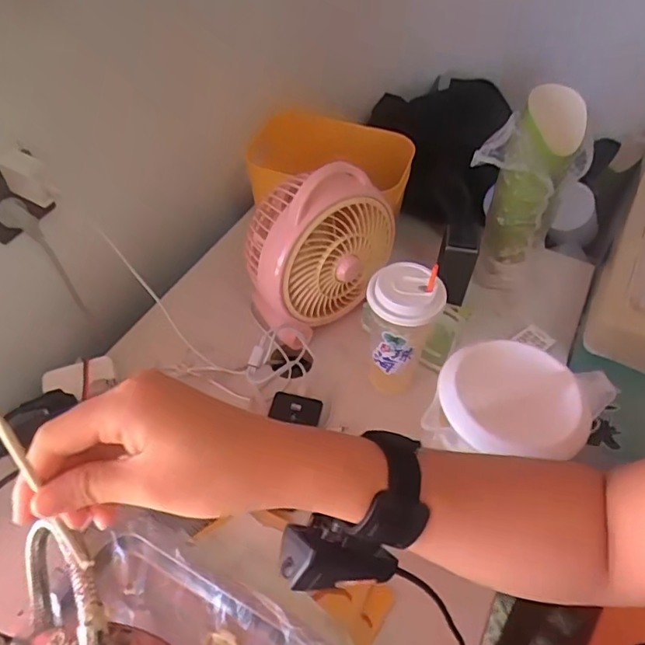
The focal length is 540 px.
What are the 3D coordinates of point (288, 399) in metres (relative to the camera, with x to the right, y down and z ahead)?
(-0.045, 0.103, 0.714)

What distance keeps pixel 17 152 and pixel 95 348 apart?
0.318 metres

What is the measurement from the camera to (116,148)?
3.525 ft

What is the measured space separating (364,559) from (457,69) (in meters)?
0.949

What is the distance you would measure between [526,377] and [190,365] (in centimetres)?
45.2

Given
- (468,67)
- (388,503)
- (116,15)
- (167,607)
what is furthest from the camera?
(468,67)

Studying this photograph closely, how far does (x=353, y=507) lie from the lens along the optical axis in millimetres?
282

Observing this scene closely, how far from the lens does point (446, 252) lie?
0.763m

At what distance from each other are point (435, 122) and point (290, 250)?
0.546 m

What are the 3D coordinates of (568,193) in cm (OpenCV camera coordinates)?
(36.4, -19.0, 79.4)

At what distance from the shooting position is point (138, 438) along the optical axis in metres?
0.250

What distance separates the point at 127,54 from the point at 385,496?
0.919m

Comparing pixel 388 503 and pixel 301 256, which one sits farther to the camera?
pixel 301 256

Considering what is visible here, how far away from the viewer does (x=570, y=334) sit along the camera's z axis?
84.0cm

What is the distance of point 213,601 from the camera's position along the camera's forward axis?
1.561ft

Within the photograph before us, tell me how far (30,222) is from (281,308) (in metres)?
0.323

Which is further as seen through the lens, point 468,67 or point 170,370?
point 468,67

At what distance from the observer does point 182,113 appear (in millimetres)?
953

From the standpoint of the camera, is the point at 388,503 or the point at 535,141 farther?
the point at 535,141

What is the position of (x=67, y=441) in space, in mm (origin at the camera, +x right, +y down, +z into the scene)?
(-120, 56, 252)

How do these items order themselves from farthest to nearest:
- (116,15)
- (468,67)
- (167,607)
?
(468,67) > (116,15) > (167,607)

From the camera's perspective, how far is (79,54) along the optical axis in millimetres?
948

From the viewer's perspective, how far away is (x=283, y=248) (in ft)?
2.216
